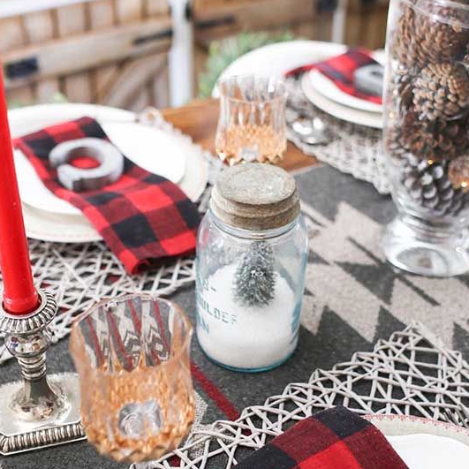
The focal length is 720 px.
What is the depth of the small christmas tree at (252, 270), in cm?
62.0
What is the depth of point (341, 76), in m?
1.145
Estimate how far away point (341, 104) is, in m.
1.075
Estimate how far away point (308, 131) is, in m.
1.049
